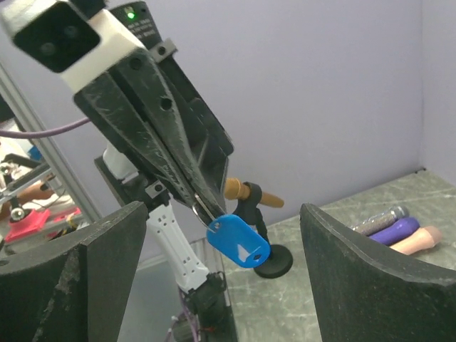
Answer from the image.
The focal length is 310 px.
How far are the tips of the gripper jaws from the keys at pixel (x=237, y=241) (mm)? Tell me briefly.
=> The keys at pixel (x=237, y=241) sits 29 millimetres from the gripper's fingertips.
